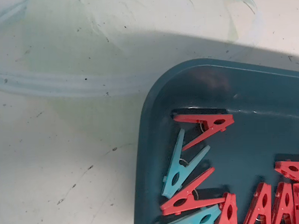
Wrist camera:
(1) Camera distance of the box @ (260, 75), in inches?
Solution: approx. 7.4 inches
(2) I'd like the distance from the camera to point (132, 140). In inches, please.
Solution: approx. 9.1 inches
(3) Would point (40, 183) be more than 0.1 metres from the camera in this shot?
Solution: yep
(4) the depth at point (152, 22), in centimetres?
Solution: approx. 26.0 centimetres
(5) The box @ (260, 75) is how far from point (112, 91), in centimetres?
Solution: approx. 12.9 centimetres
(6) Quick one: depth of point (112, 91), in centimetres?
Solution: approx. 24.1 centimetres
